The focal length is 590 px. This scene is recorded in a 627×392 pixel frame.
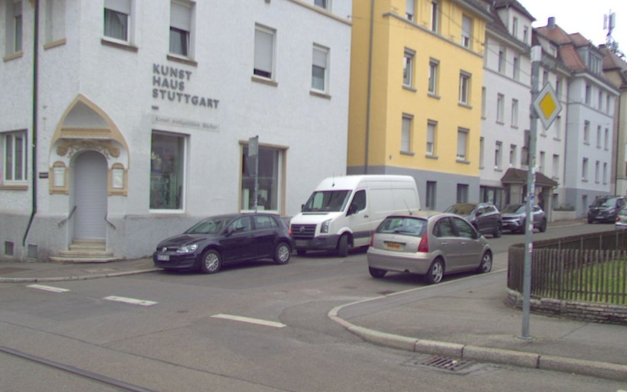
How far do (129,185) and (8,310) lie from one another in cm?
739

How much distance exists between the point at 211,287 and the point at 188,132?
7.42 meters

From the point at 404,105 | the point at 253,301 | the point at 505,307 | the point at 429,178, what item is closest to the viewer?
the point at 505,307

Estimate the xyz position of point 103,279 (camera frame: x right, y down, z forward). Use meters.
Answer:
(-5.10, 1.96, 14.10)

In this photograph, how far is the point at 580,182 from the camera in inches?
1937

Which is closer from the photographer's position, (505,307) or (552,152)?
(505,307)

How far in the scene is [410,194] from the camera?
2175 centimetres

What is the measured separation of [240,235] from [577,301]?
906 centimetres

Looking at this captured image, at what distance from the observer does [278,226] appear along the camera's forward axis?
54.5ft

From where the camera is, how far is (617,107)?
60.2 m

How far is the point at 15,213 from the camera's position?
17952 mm

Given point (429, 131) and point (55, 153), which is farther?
point (429, 131)

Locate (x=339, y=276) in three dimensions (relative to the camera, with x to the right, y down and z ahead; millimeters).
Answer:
(629, 1894, 14230)

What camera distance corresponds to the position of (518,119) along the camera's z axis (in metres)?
41.9

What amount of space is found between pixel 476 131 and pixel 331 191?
689 inches

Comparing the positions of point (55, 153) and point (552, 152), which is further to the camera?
point (552, 152)

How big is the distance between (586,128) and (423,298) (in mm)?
46081

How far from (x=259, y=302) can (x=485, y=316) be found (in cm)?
388

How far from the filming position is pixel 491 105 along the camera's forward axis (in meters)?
38.3

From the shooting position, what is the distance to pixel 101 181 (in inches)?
682

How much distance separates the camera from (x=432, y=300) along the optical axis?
10.3 meters

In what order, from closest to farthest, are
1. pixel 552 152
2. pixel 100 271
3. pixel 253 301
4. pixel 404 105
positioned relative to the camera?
pixel 253 301
pixel 100 271
pixel 404 105
pixel 552 152

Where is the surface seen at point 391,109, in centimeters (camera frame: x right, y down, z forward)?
(356, -384, 2764)
